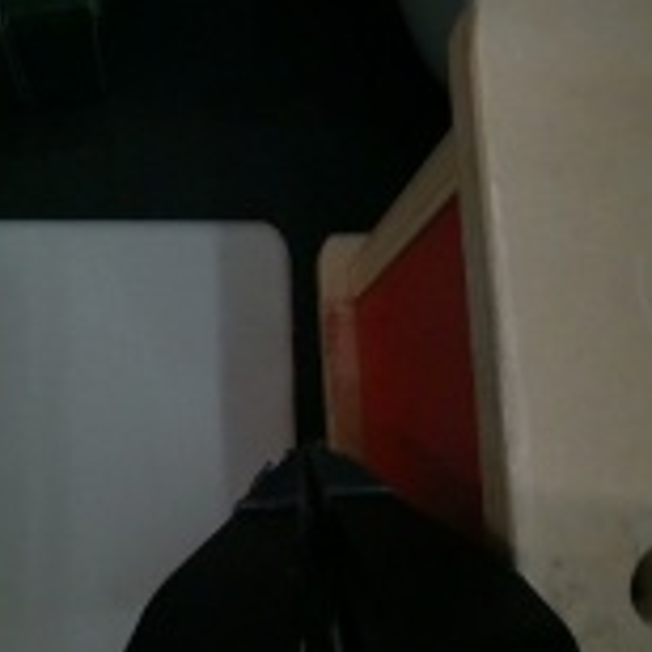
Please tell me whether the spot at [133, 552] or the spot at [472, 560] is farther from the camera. spot at [133, 552]
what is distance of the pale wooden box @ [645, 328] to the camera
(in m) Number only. 0.101
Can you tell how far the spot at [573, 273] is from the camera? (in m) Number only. 0.100
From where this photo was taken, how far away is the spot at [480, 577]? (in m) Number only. 0.086
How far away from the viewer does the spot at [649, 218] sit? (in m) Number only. 0.104
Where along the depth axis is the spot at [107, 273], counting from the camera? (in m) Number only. 0.191
